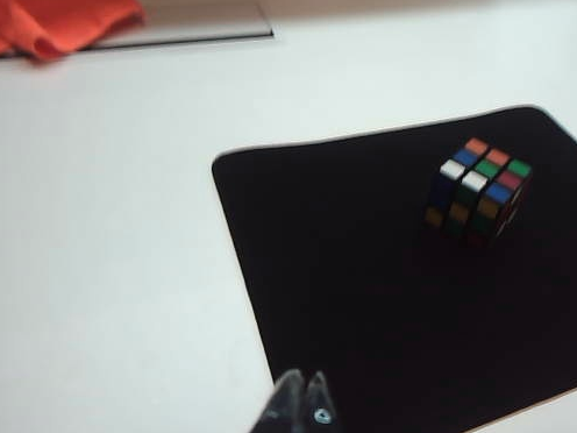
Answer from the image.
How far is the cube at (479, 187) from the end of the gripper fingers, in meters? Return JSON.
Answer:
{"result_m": 0.32}
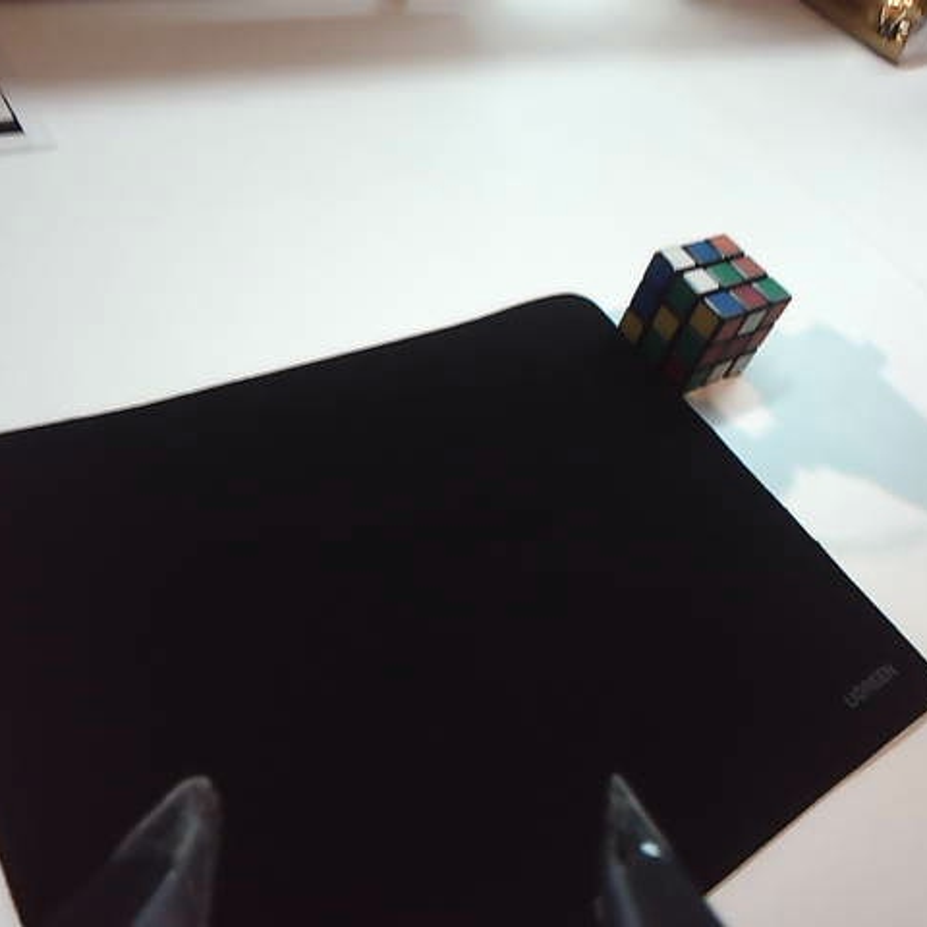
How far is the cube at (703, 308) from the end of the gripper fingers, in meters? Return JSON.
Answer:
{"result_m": 0.40}
